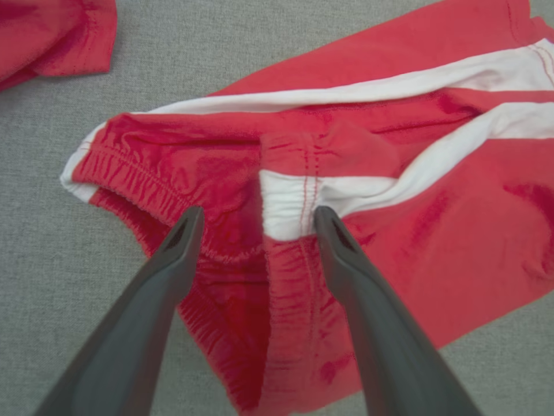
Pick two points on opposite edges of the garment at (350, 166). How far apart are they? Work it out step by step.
Real size ≈ 17.8 cm
Edges: (295, 57), (442, 345)
Size in the image = √((442 − 295)² + (345 − 57)²) = 323 px
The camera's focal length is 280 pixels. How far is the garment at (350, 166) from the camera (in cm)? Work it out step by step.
Depth = focal length × real size ÷ size in the image = 280 × 17.8 ÷ 323 = 15.4 cm
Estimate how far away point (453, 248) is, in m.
0.144
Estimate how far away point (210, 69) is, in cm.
16.9
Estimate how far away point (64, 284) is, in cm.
14.3
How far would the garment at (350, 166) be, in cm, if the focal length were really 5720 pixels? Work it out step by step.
Depth = focal length × real size ÷ size in the image = 5720 × 17.8 ÷ 323 = 315.2 cm
